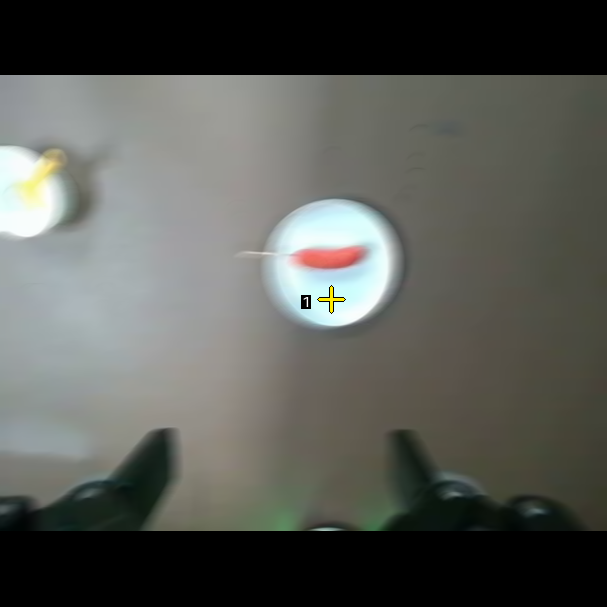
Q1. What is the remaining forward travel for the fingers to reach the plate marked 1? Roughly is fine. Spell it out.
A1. Four hundred eight millimetres

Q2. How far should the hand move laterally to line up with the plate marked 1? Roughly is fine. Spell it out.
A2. Forty-seven millimetres to the right

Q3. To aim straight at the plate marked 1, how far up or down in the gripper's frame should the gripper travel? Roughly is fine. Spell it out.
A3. Fifteen millimetres up

